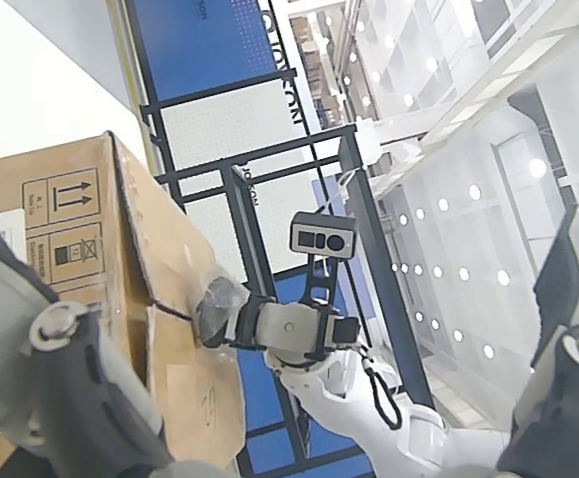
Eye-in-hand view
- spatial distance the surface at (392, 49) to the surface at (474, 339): 3.93 m
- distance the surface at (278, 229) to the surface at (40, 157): 3.10 m
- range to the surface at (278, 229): 3.43 m
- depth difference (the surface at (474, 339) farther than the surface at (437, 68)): 0.99 m
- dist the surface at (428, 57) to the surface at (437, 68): 0.20 m
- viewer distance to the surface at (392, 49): 5.59 m
